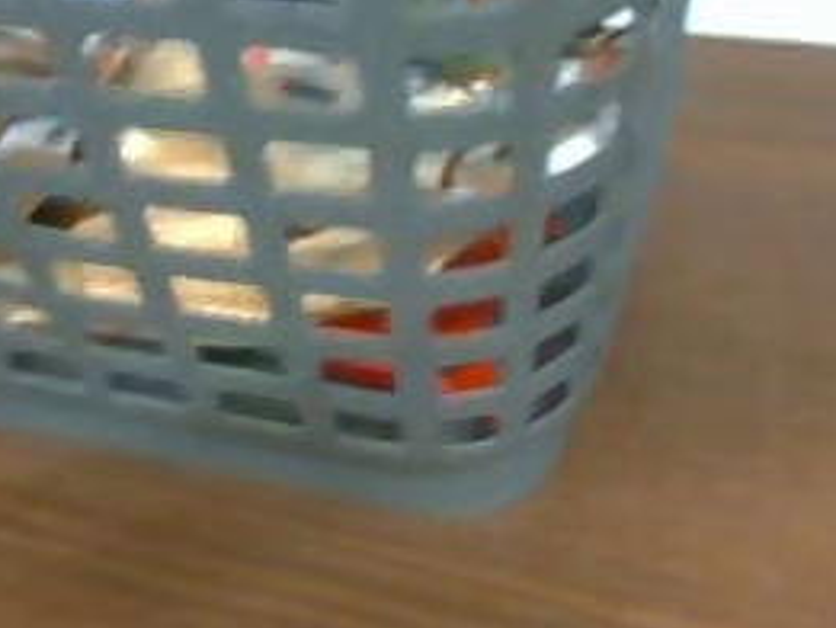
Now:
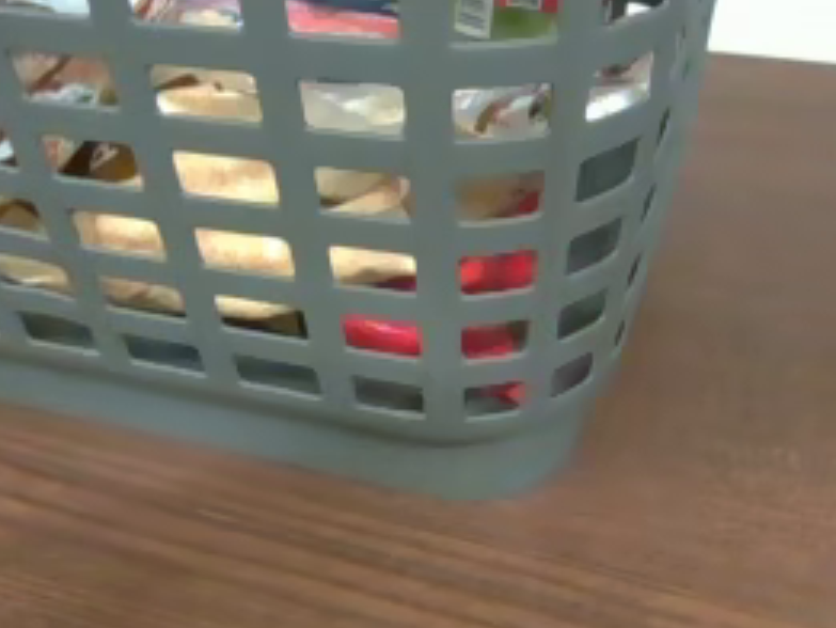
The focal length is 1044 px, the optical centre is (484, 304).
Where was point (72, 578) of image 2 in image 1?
[67, 607]
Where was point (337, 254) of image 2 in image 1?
[312, 301]
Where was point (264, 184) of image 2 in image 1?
[236, 236]
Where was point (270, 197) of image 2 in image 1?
[243, 248]
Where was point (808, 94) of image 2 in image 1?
[794, 77]
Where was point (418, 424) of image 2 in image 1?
[396, 453]
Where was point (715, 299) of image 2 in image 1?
[697, 301]
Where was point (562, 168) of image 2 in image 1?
[525, 217]
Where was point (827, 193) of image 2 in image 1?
[811, 185]
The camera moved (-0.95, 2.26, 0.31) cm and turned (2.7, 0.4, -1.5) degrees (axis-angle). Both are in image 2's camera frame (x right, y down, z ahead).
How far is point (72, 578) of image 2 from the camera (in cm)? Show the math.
Match in image 1: (67, 607)
Lens distortion: small
Corrected for the turn = (67, 607) rotated by (-2.7, -0.4, 1.5) degrees = (44, 651)
Parallax in y = 651 - 578 = 73 px
Pixels from centre = 651 - 304 = 347 px
Depth = (focal length * move down - pixels from centre * move ahead) / parallax = (1044 * 2.26 - 347 * 0.31) / 73 = (2359.44 - 107.57) / 73 = 2251.87 / 73 = 30.8 cm
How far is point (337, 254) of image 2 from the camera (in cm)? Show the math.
Match in image 1: (312, 301)
Lens distortion: small
Corrected for the turn = (312, 301) rotated by (-2.7, -0.4, 1.5) degrees = (304, 346)
Parallax in y = 346 - 254 = 92 px
Pixels from centre = 346 - 304 = 42 px
Depth = (focal length * move down - pixels from centre * move ahead) / parallax = (1044 * 2.26 - 42 * 0.31) / 92 = (2359.44 - 13.02) / 92 = 2346.42 / 92 = 25.5 cm
